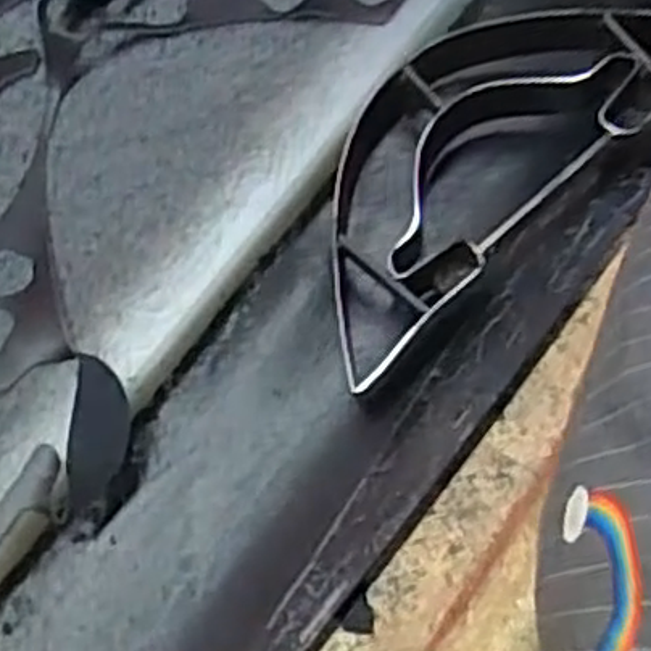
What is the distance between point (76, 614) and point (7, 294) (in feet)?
0.532

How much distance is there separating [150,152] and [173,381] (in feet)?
0.389

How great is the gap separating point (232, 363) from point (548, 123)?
20.6 centimetres

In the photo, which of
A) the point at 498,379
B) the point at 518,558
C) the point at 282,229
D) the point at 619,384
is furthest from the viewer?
the point at 282,229

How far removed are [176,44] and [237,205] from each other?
9.9 cm

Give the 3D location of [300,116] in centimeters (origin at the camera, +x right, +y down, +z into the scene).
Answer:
(-1.3, -10.6, 57.2)

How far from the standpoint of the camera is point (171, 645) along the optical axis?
1.679 ft

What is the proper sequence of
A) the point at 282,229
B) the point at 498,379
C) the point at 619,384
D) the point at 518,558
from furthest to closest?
the point at 282,229
the point at 498,379
the point at 518,558
the point at 619,384

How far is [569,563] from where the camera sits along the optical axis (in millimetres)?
317

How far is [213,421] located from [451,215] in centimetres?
16.5

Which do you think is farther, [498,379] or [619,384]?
[498,379]

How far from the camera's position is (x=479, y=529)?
510 mm

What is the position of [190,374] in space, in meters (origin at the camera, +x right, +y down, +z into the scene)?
(-0.069, 0.025, 0.563)

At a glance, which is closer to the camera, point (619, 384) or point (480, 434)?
point (619, 384)

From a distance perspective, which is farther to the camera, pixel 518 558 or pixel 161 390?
pixel 161 390

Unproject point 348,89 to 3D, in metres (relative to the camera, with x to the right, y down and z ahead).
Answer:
(0.012, -0.121, 0.577)

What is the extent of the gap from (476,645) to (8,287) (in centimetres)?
28.4

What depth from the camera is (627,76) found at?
0.561 meters

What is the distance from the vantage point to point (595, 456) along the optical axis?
32.5 cm

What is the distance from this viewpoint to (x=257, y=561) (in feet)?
1.723

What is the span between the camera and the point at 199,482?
1.782ft

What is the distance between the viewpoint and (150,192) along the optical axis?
56.4cm

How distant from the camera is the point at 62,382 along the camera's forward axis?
52.6 centimetres
